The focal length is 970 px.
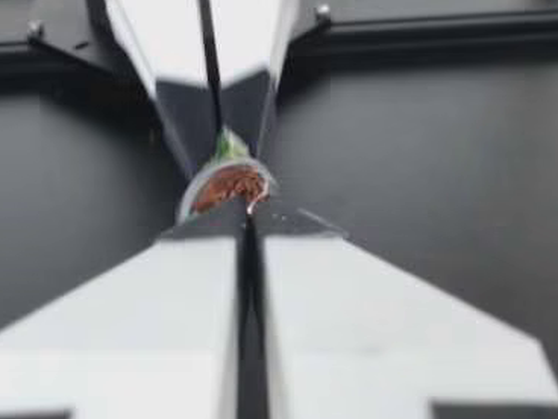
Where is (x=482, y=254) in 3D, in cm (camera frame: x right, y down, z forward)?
(9.8, 2.2, 47.0)

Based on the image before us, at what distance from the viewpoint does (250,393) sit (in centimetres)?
40.5

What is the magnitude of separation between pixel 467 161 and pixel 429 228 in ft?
0.204

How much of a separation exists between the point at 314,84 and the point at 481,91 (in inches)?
3.98

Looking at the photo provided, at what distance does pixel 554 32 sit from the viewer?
631 millimetres

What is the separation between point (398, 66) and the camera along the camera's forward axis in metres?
0.611

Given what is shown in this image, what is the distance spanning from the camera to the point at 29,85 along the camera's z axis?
604 millimetres

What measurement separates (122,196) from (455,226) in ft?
0.571

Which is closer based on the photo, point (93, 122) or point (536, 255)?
point (536, 255)

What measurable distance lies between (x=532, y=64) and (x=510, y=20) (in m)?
0.036

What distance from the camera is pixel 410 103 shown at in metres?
0.577

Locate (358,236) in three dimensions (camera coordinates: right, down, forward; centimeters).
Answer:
(4.0, 1.3, 48.3)

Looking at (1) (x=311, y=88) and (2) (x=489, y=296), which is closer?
(2) (x=489, y=296)

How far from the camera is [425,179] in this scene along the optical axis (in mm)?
517

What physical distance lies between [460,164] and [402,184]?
3.7 cm

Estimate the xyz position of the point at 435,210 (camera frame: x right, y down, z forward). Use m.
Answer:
(0.080, 0.000, 0.498)

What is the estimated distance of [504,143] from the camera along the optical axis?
21.34 inches

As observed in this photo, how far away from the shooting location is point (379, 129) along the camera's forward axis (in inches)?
21.90

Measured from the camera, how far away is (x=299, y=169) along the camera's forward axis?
0.527 metres

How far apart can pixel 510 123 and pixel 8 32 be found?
341 millimetres

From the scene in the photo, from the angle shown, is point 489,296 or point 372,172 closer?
point 489,296
